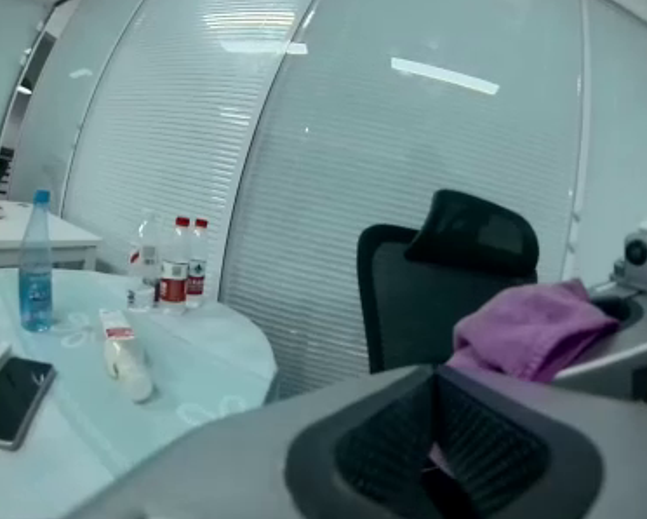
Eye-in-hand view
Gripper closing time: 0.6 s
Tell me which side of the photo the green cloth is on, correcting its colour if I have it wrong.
Purple
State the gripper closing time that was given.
The gripper closing time is 0.6 s.
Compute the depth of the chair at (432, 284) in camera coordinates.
About 0.539 m.
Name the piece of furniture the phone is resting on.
the round table
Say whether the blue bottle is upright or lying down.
upright
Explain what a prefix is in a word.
A prefix is a group of letters added to the start of a word to change its meaning.
